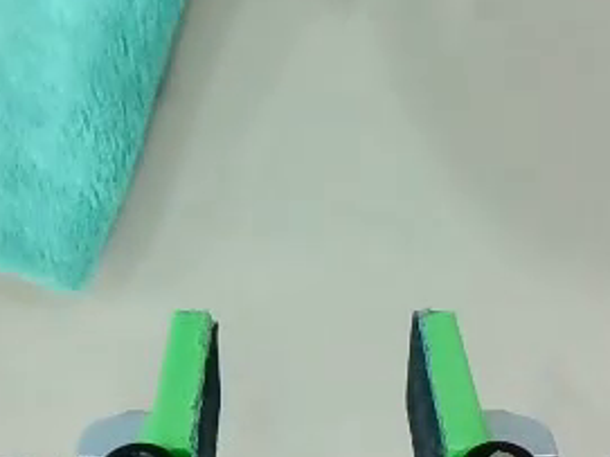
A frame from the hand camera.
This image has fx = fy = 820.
(1) From this vantage point, how far off is the point at (151, 332)? Roughly is fine. Answer in a sentence.
Solution: The point at (151, 332) is at a depth of 0.31 m.
(2) Find the distance between the point at (154, 332) and the camera. Roughly is fine. Answer in a sentence.
Solution: The camera sees the point at (154, 332) at a depth of 0.31 m.
(3) So which is further, the point at (7, 350) or the point at (323, 100)? Answer in a sentence.
Solution: From the camera's viewpoint, the farther of the point at (7, 350) and the point at (323, 100) is the point at (7, 350).
